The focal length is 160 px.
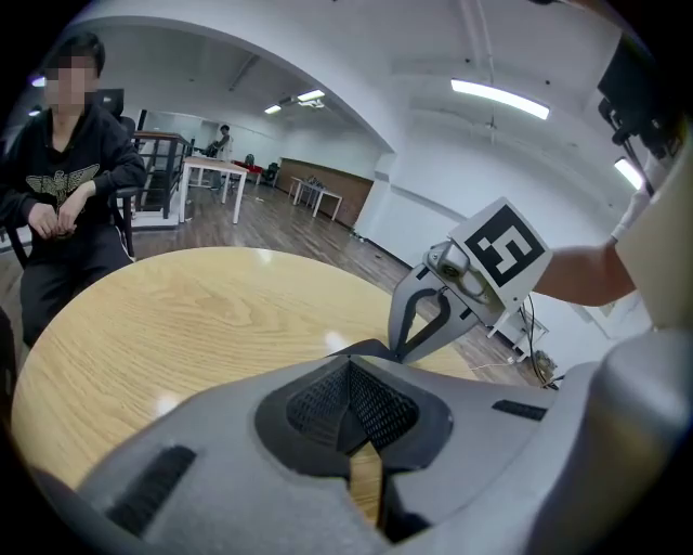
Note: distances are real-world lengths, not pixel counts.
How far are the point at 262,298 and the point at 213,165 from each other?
239.4 centimetres

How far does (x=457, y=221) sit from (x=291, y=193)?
16.777 ft

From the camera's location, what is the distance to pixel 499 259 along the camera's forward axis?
0.108 m

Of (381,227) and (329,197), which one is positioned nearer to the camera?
(381,227)

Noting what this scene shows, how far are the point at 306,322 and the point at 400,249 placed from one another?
3571mm

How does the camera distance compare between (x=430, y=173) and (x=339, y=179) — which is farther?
(x=339, y=179)

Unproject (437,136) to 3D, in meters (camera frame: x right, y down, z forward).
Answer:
(1.888, -2.914, 2.521)

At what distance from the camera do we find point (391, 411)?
60mm

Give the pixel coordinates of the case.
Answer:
(367, 348)

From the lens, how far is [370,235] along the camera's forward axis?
3881 millimetres

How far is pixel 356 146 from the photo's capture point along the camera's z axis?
12.166ft

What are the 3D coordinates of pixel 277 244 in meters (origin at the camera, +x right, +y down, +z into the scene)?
(-0.891, -0.403, 1.986)

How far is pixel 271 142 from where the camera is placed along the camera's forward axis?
4.786 meters

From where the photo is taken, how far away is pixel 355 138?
3681 mm

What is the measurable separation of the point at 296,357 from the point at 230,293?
0.380ft

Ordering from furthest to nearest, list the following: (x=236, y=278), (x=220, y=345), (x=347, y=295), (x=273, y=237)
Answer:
(x=273, y=237), (x=347, y=295), (x=236, y=278), (x=220, y=345)

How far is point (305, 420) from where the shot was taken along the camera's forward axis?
6.0cm

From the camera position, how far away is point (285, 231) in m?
2.468
